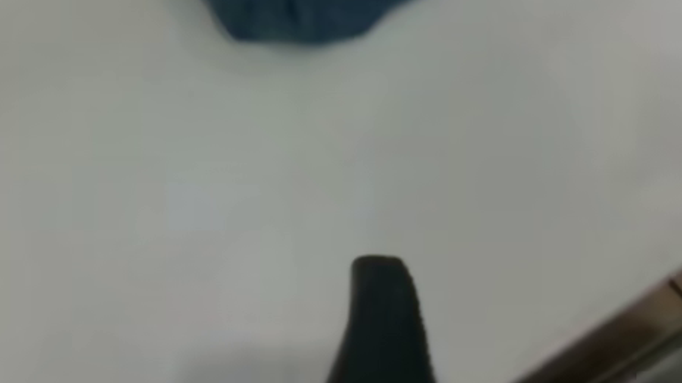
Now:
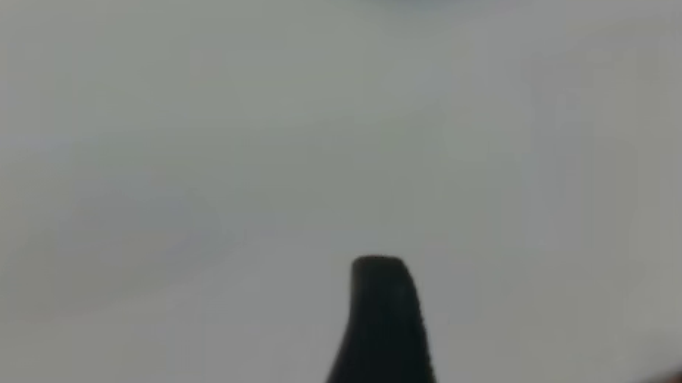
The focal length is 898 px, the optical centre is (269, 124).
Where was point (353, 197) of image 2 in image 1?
[279, 270]
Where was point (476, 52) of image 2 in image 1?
[367, 104]
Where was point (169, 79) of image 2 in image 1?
[94, 195]
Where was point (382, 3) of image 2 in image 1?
[274, 74]
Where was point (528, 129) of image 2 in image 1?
[422, 171]
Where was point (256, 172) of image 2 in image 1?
[189, 266]
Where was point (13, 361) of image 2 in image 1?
out of view
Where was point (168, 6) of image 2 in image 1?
[77, 122]
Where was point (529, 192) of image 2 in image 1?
[431, 231]
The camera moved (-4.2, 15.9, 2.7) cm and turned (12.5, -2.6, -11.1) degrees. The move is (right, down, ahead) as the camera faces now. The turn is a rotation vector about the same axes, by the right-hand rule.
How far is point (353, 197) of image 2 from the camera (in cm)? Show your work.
Match in image 1: (279, 270)
Lens distortion: small
Corrected for the turn = (279, 270) rotated by (-12.5, 2.6, 11.1) degrees = (272, 484)
Parallax in y = 484 - 197 = 287 px
Pixels from centre = 484 - 124 = 360 px
Depth = (focal length * move down - pixels from centre * move ahead) / parallax = (898 * 15.9 - 360 * 2.7) / 287 = (14278.2 - 972) / 287 = 13306.2 / 287 = 46.4 cm
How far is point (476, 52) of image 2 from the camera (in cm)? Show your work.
Match in image 1: (367, 104)
Lens distortion: small
Corrected for the turn = (367, 104) rotated by (-12.5, 2.6, 11.1) degrees = (394, 326)
Parallax in y = 326 - 52 = 274 px
Pixels from centre = 326 - 124 = 202 px
Depth = (focal length * move down - pixels from centre * move ahead) / parallax = (898 * 15.9 - 202 * 2.7) / 274 = (14278.2 - 545.4) / 274 = 13732.8 / 274 = 50.1 cm
